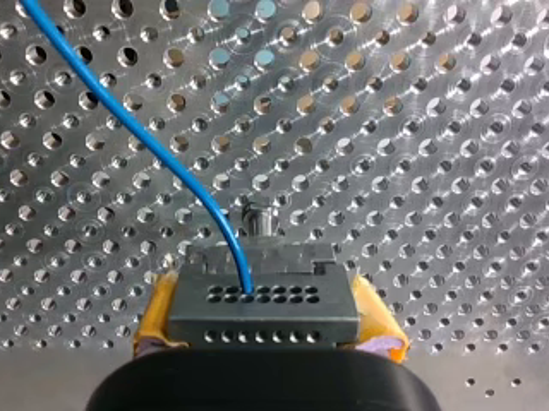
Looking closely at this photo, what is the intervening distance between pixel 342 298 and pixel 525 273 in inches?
8.12

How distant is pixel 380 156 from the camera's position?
0.840 feet

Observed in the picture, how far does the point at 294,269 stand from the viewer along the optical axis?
0.452 ft

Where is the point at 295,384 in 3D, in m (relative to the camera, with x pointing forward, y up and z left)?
(0.090, -0.031, -0.004)

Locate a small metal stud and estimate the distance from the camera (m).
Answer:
[259, 213], 0.262 m

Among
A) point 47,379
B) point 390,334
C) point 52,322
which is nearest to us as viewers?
point 390,334

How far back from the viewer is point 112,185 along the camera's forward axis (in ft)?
0.85

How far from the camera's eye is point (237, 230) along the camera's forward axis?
273mm

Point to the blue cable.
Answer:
[144, 136]

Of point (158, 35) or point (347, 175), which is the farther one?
point (347, 175)

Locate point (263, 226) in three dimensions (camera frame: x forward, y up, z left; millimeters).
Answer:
(259, -11, 6)

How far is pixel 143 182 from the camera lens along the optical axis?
259 millimetres

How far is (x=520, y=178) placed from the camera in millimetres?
265

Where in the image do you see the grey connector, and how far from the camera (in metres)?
(263, 300), 0.130 metres

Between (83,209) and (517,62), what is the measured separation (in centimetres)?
21.8

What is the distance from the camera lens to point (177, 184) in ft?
0.85

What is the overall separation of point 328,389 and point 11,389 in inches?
12.11

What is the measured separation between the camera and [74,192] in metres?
0.26

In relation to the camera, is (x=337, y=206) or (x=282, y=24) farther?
(x=337, y=206)
